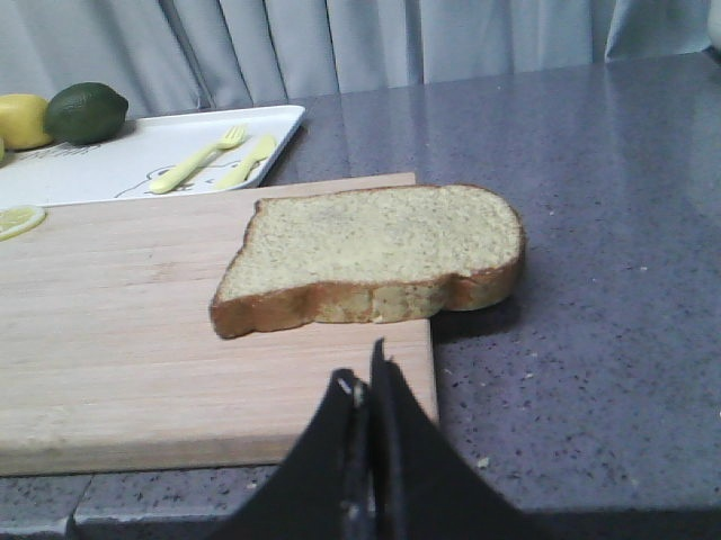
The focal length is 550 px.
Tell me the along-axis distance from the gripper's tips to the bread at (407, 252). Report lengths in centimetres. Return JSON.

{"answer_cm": 14.1}

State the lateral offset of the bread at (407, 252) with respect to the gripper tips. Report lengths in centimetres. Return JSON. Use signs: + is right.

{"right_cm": 1.9}

